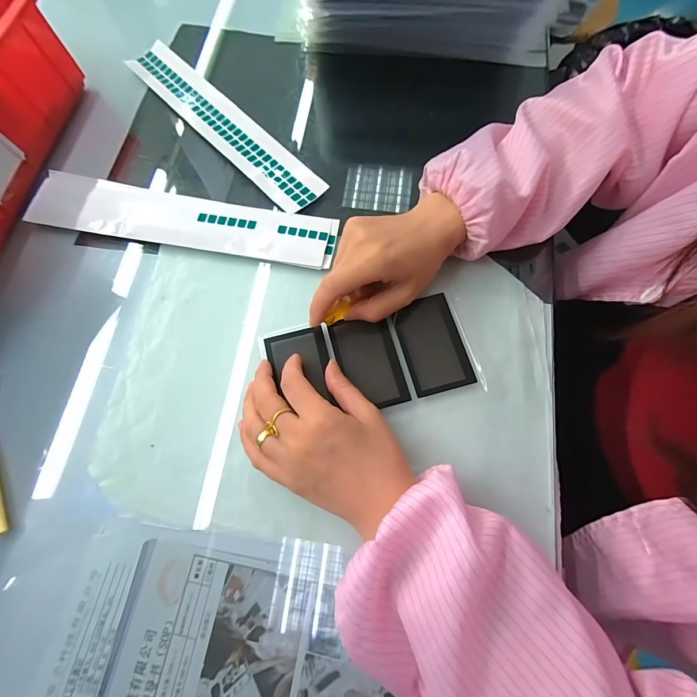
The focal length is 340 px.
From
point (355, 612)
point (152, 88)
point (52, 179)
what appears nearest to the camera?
point (355, 612)

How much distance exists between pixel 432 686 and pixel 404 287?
0.803ft

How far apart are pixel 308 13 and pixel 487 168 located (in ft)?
0.910

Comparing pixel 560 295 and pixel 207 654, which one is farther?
pixel 560 295

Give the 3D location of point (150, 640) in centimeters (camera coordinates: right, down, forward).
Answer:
(-14.1, 20.8, 24.1)

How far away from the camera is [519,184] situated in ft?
0.879

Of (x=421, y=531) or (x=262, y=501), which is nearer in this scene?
(x=421, y=531)

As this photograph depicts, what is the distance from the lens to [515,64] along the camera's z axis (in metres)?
0.387

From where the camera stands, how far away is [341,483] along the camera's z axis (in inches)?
8.81

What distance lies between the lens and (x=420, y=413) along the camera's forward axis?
277 millimetres

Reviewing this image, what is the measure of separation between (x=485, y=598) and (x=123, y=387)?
0.313 metres

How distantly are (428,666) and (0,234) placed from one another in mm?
495

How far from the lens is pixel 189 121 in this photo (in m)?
0.370

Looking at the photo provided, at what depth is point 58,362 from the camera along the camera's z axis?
312 millimetres

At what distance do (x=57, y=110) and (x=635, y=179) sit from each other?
22.62 inches

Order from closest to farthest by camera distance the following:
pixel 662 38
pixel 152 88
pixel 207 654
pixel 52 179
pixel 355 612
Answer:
pixel 355 612, pixel 207 654, pixel 662 38, pixel 52 179, pixel 152 88

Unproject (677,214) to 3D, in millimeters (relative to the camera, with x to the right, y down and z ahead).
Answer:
(228, -93, 235)

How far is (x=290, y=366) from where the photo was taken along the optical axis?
0.260 metres

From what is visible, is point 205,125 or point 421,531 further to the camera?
point 205,125

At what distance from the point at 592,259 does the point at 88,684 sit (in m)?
0.526

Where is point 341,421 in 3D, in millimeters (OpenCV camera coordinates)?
(-4, 49, 225)

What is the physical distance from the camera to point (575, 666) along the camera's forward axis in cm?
18.1

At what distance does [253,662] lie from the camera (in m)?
0.235
